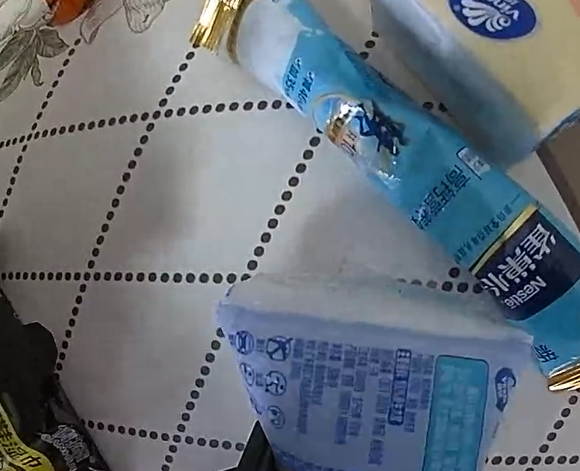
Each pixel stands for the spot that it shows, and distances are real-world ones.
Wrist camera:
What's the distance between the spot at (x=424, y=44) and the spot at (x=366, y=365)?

Just about 9 cm.

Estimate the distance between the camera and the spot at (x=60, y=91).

I'd estimate 17 cm.

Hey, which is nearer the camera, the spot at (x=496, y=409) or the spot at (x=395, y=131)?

The spot at (x=496, y=409) is closest.

